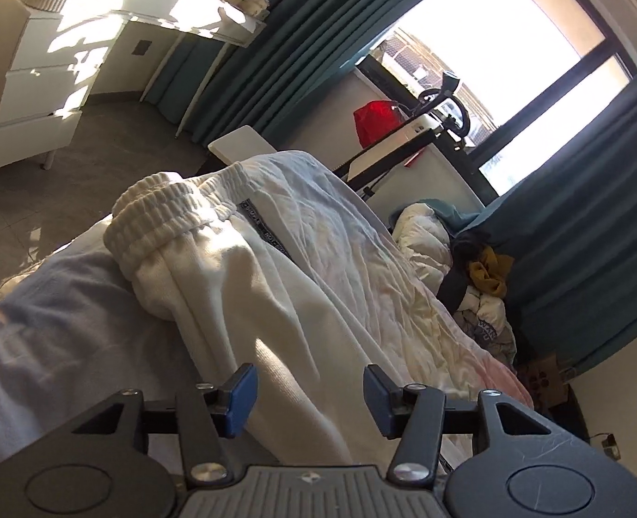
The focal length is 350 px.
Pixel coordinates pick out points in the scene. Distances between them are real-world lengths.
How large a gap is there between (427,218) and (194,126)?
4.447ft

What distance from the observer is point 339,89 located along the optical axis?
5.375 ft

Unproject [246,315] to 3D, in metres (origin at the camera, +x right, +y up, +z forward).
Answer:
(-0.056, -0.043, 0.260)

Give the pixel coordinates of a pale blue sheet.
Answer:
(53,337)

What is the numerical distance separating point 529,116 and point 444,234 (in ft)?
3.008

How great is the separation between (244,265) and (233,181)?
0.154 meters

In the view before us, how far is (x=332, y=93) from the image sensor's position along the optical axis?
5.414 feet

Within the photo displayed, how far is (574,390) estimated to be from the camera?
5.696ft

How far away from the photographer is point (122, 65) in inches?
52.82

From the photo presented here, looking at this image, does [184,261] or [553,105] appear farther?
[553,105]

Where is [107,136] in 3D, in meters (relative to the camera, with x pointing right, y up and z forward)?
(-0.980, 0.600, 1.337)

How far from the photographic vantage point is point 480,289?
53.81 inches

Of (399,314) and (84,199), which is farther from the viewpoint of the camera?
(84,199)

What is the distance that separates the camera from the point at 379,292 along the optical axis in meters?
0.631

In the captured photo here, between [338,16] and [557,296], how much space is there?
191.3 centimetres

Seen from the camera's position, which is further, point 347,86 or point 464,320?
point 347,86

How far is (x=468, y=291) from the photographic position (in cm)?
134.0

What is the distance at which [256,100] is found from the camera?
167.0 centimetres
